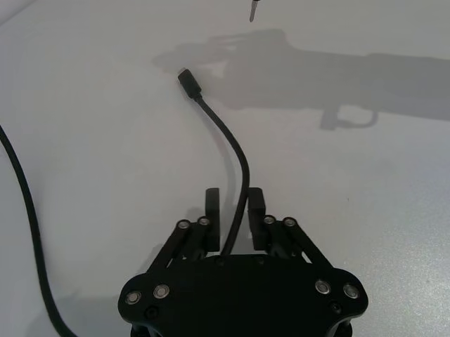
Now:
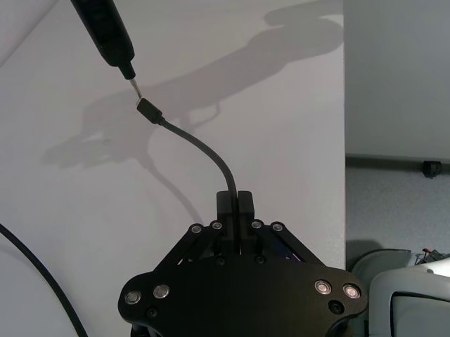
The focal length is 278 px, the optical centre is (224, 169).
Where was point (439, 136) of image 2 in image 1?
out of view
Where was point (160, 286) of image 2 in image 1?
on the gripper
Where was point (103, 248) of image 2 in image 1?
[155, 209]
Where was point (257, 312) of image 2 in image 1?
on the gripper
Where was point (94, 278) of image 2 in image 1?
[136, 241]
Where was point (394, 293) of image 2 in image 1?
out of view
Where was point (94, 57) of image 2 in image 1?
out of view
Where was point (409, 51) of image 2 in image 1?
out of view
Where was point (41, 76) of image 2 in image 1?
out of view
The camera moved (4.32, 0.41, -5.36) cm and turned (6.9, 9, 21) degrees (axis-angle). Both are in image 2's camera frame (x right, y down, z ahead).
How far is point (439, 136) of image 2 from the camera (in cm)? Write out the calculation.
Same point in image 1: out of view, so can't triangulate
Depth by eye ≈ 96.9 cm
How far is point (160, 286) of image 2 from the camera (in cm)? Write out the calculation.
Same point in image 1: it moves with the camera, so can't triangulate
Depth by eye ≈ 9.8 cm
